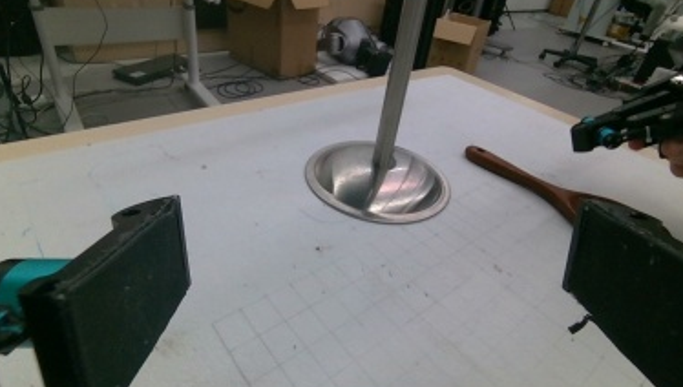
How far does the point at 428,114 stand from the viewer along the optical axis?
579mm

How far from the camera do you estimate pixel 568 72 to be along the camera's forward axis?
138.39 inches

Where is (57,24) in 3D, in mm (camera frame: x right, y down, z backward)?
(-1146, -682, -1554)

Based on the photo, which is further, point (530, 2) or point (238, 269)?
point (530, 2)

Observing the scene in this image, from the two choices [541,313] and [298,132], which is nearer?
[541,313]

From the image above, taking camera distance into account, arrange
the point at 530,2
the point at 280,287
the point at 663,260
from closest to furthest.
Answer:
the point at 663,260, the point at 280,287, the point at 530,2

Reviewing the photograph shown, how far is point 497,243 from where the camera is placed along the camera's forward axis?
0.349 m

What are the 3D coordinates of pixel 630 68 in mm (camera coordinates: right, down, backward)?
(2472, -1071, -3389)

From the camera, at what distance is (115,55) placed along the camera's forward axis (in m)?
2.169

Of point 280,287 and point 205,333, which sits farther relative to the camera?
point 280,287

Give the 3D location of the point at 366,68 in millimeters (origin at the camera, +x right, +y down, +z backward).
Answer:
(162, -832, -2622)

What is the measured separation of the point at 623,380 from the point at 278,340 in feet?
0.720

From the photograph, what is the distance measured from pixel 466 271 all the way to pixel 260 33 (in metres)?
2.327

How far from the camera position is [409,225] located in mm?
355

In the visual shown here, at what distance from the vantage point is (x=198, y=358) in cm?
22.5

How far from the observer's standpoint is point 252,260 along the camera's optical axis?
296mm

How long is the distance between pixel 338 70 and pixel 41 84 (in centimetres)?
162.5

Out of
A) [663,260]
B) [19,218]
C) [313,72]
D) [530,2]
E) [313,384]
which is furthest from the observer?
[530,2]

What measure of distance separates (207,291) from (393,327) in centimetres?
12.7

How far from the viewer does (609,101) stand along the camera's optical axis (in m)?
2.941

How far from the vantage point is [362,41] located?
8.598 ft

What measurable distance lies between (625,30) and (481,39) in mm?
2070

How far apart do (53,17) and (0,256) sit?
173.3 centimetres
